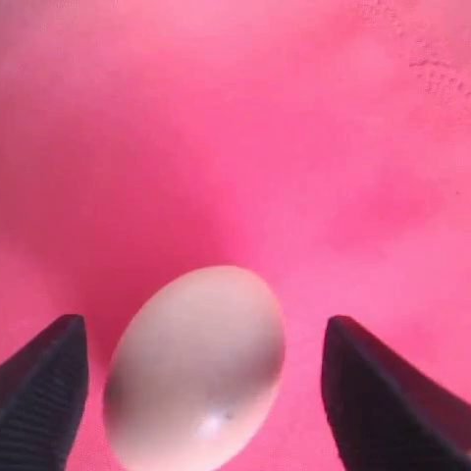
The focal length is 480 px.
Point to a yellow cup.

yellow cup not visible

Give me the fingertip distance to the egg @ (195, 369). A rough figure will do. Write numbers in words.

one centimetre

